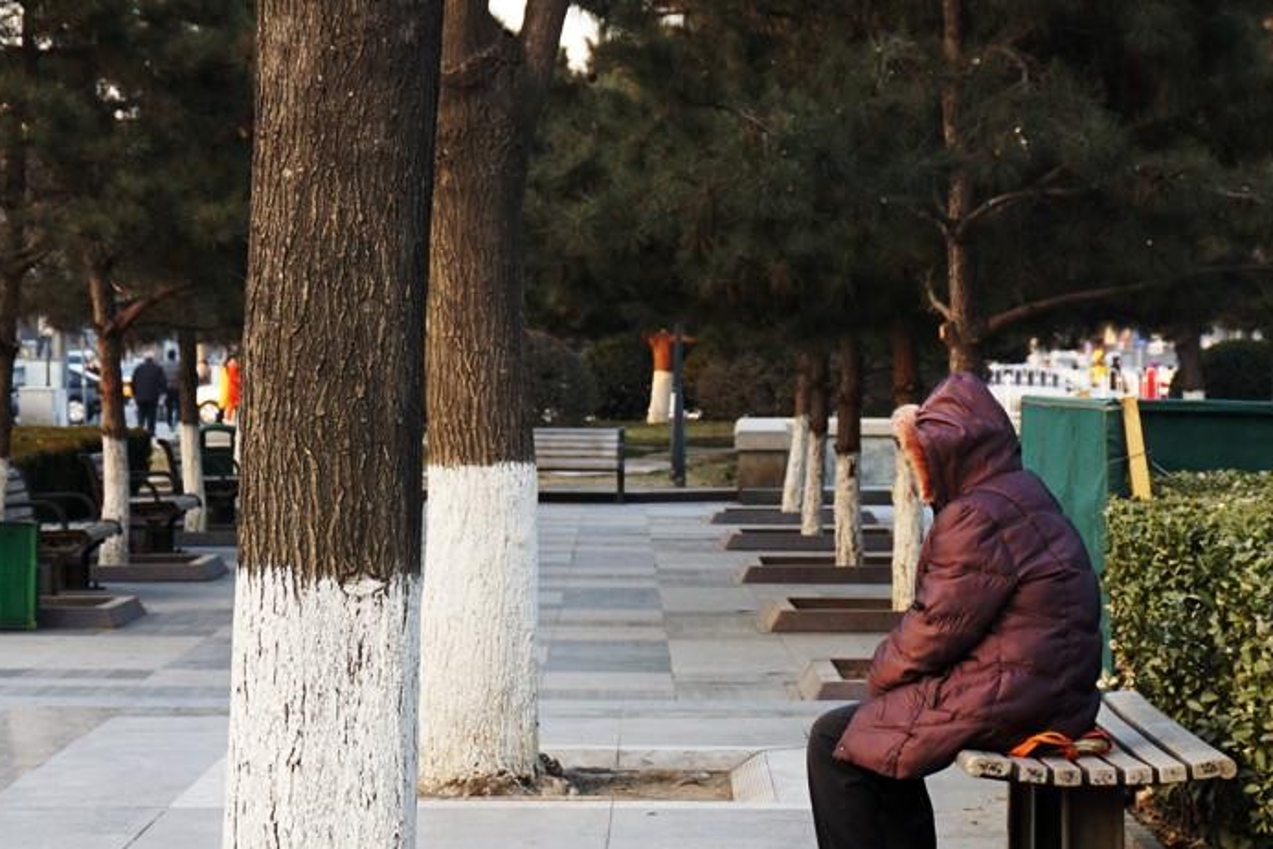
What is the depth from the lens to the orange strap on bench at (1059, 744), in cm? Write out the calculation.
Opposite edges: (1009, 751), (1112, 743)
True size across the view ≈ 28.9 cm
Size in pixels = √((1112 − 1009)² + (751 − 743)²) = 103 px
Focal length ≈ 2570 px
Depth = focal length × true size / size in pixels = 2570 × 28.9 / 103 = 721.1 cm
